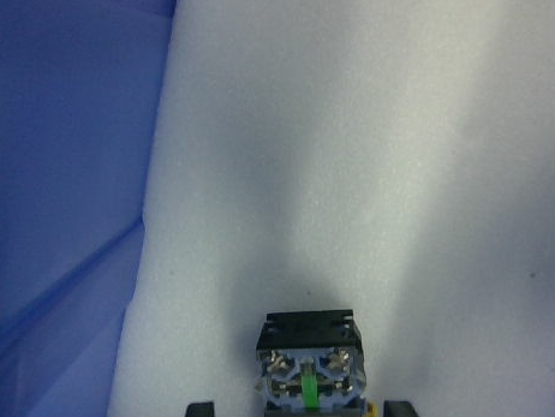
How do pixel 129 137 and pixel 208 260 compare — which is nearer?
pixel 129 137

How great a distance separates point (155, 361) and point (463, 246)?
126 millimetres

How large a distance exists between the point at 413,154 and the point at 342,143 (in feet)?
0.08

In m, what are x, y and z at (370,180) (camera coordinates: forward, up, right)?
(0.196, 0.010, 0.032)

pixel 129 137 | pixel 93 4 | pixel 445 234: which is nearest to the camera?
pixel 93 4

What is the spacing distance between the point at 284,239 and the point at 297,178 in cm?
2.3

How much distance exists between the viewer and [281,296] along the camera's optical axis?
210 millimetres

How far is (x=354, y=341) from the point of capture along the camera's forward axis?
0.609 feet

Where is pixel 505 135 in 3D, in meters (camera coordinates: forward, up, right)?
(0.187, 0.024, 0.075)

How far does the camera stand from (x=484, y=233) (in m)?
0.20

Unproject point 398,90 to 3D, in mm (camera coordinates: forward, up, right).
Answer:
(187, 39, 40)

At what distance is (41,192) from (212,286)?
9.7cm

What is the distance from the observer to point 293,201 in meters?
0.20

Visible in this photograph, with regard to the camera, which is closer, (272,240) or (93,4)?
(93,4)

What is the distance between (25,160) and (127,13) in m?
0.06

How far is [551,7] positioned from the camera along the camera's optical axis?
0.577 feet

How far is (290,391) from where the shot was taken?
0.18 m

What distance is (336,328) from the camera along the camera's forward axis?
19.5 centimetres

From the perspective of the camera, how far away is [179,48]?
0.19 metres

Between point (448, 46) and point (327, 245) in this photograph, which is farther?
point (327, 245)

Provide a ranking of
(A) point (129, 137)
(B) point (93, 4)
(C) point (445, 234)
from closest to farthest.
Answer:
(B) point (93, 4) → (A) point (129, 137) → (C) point (445, 234)

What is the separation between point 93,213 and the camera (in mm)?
158
